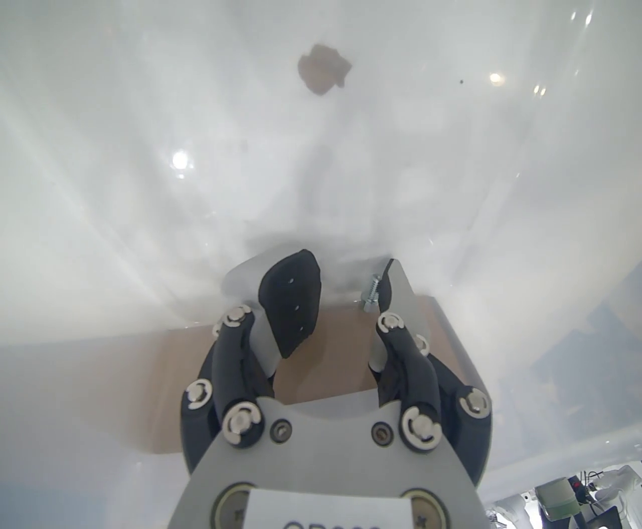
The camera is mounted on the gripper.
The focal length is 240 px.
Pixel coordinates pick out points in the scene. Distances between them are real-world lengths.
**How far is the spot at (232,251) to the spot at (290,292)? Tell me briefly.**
Somewhere around 1.2 inches.

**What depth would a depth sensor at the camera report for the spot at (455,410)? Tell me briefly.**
I'd say 2.6 inches.

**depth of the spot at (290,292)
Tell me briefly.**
Roughly 4.2 inches.

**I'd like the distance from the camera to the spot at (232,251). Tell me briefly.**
Around 4.0 inches.

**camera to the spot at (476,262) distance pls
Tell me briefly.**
Maybe 5.4 inches.

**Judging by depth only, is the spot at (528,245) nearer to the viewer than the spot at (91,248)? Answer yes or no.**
No

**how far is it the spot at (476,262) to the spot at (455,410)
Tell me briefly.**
roughly 3.9 inches

